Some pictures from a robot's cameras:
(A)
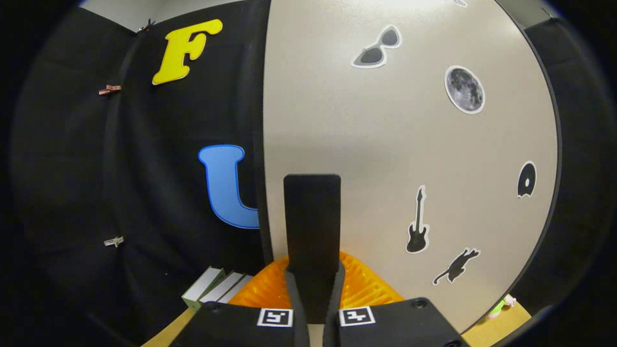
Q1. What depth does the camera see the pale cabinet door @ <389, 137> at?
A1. 131 millimetres, roughly.

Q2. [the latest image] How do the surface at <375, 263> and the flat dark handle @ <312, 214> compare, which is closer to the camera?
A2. The flat dark handle @ <312, 214> is nearer.

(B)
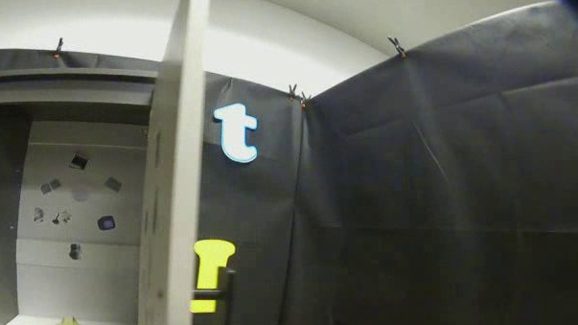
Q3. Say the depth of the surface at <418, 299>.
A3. About 875 millimetres.

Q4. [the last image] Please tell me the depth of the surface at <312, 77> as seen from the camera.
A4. I'd say 1706 millimetres.

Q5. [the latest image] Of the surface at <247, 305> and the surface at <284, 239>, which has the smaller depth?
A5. The surface at <247, 305>, it seems.

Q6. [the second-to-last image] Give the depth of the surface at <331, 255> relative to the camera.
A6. It's about 115 millimetres away.

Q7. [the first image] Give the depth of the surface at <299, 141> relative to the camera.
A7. 134 millimetres.

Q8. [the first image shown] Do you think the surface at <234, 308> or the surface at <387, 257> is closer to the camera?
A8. Should be the surface at <234, 308>.

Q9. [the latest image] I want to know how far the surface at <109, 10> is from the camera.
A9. Looks like 1130 millimetres.

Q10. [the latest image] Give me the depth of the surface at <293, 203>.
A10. Roughly 1366 millimetres.

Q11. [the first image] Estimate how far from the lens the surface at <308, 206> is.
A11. It's roughly 112 millimetres from the lens.

